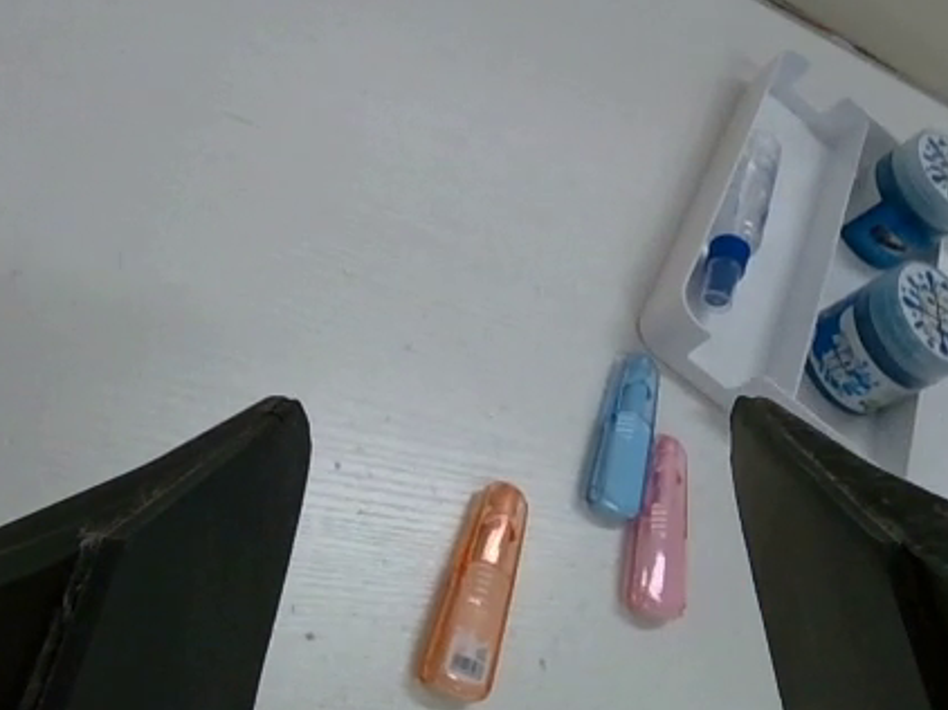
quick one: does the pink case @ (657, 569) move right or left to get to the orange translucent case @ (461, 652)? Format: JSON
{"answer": "left"}

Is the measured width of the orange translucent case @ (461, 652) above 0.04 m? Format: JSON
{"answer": false}

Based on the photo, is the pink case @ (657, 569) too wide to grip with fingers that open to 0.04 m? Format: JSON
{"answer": false}

